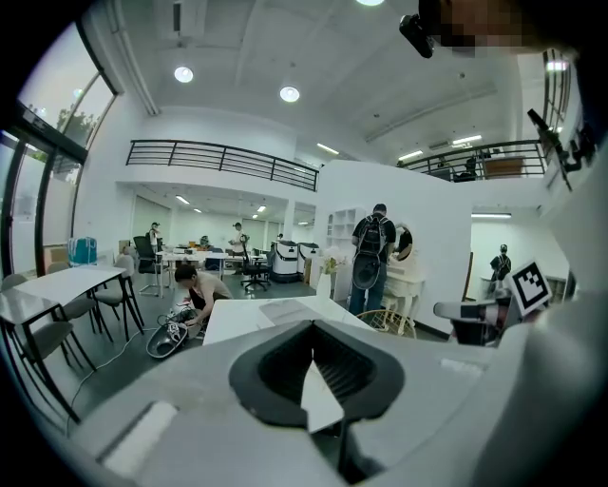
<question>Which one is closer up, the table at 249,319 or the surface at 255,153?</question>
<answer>The table at 249,319</answer>
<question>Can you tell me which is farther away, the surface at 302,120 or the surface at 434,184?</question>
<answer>The surface at 302,120</answer>
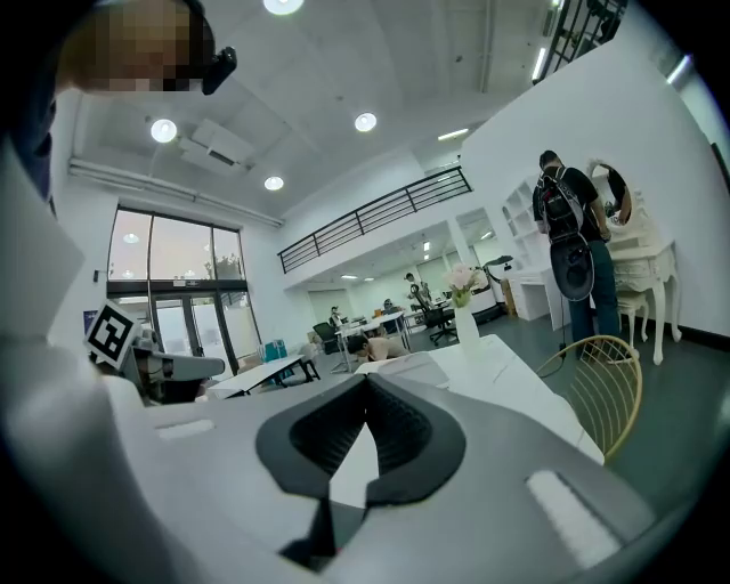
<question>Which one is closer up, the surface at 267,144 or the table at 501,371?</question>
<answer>The table at 501,371</answer>
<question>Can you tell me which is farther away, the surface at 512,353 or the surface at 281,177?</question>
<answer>The surface at 281,177</answer>
